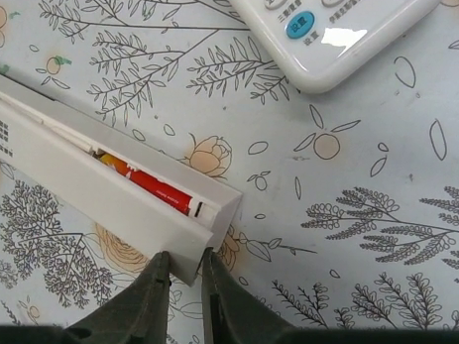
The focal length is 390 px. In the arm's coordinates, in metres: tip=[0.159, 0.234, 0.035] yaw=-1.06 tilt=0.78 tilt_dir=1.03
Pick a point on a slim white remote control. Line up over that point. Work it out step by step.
Slim white remote control: pixel (320, 21)
Spot straight below the gripper: (186, 261)
Error right in the picture ≈ 0.045 m
Error up in the picture ≈ 0.080 m
Picture right, in the arm's axes = (cos(yaw), sin(yaw)) = (cos(-1.06), sin(-1.06)) = (0.489, -0.872)
Picture up, in the arm's axes = (-sin(yaw), cos(yaw)) = (0.872, 0.489)
Move = error right × picture right + error up × picture up = 0.045 × (0.489, -0.872) + 0.080 × (0.872, 0.489) = (0.092, 0.000) m
Target = tip + move = (0.159, 0.234) + (0.092, 0.000) = (0.251, 0.234) m
Distance to move = √(0.092² + 0.000²) = 0.092 m
Lined up before the move (within 0.02 m)? 0.092 ≥ 0.02, so no
